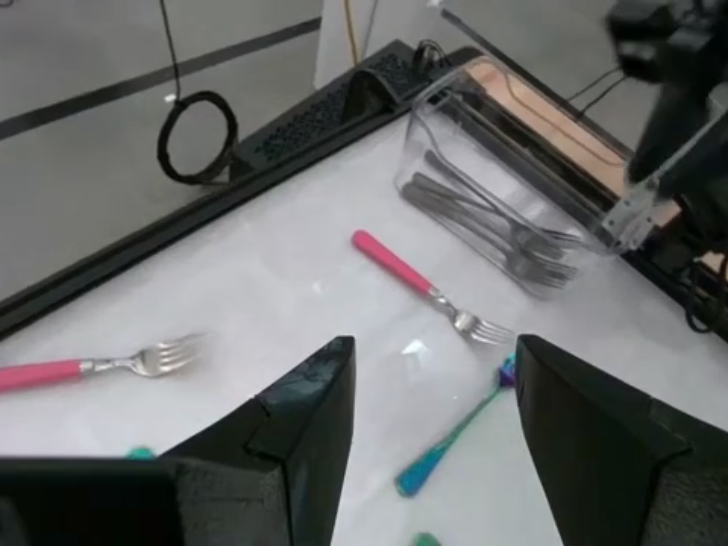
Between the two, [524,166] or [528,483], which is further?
[524,166]

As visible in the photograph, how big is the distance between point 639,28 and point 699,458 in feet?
1.01

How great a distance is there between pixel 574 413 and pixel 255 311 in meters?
0.39

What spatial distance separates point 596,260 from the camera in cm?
57.0

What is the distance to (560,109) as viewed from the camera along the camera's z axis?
29.12 inches

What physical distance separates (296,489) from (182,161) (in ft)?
5.42

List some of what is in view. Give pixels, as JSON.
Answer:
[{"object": "clear bin", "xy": [533, 144]}]

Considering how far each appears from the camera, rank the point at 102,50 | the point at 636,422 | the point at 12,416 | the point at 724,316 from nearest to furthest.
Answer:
the point at 636,422 < the point at 12,416 < the point at 724,316 < the point at 102,50

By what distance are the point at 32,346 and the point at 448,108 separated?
535 millimetres

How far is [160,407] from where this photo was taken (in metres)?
0.38

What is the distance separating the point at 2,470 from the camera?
36 millimetres

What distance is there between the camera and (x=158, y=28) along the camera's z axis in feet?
6.43

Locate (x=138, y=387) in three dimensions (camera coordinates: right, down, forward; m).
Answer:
(-0.175, 0.090, 0.389)

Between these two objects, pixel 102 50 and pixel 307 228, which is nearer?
pixel 307 228

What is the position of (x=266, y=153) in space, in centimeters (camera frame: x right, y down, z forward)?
(-18.3, -22.3, 93.3)

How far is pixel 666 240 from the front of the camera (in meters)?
0.56

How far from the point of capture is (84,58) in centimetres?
177.7

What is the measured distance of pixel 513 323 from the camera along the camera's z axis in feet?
1.64
